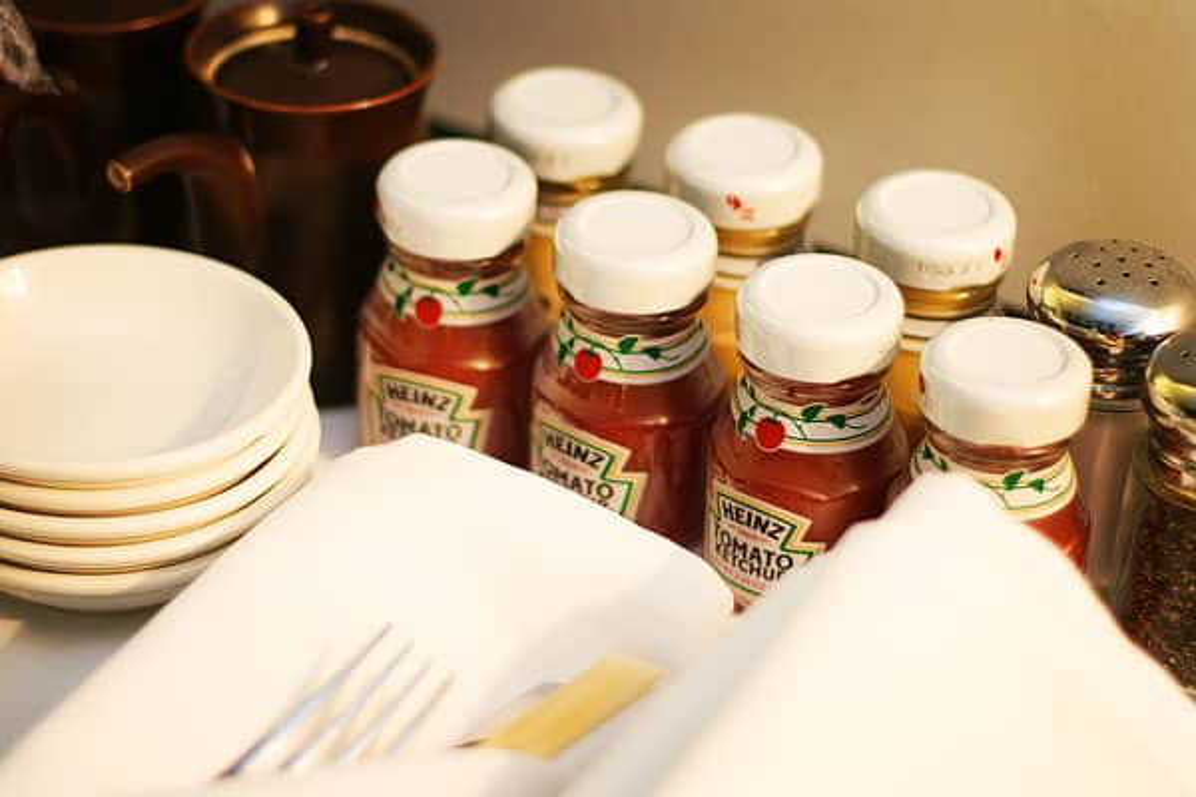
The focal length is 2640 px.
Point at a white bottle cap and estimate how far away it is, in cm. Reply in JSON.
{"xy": [820, 319], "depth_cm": 57.9}
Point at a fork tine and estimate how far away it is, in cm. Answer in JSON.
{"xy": [301, 710], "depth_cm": 50.4}
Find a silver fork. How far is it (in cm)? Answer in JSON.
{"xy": [339, 722], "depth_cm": 50.3}
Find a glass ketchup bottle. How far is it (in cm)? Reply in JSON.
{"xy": [632, 363], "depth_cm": 61.9}
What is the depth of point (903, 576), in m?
0.490
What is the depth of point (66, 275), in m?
0.635
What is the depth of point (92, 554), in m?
0.570
